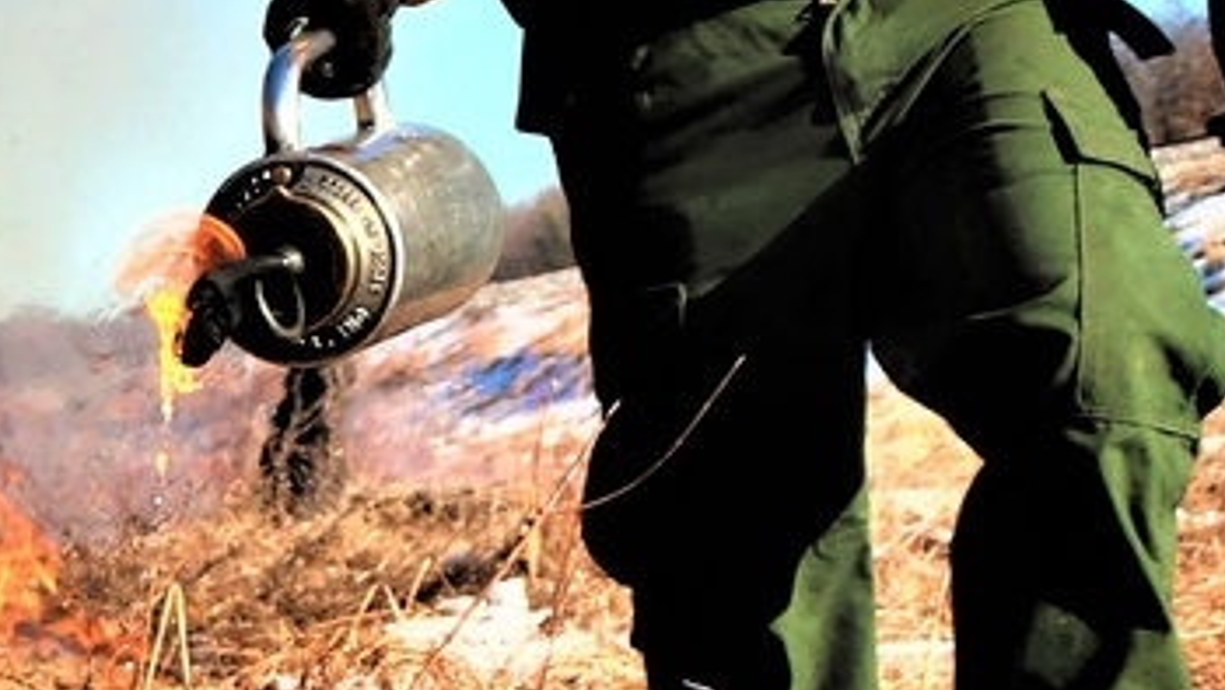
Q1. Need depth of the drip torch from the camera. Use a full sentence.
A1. The picture puts the drip torch at a depth of 3.15 meters.

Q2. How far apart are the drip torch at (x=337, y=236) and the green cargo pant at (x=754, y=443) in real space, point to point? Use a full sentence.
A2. The straight-line distance between the drip torch at (x=337, y=236) and the green cargo pant at (x=754, y=443) is 0.40 meters.

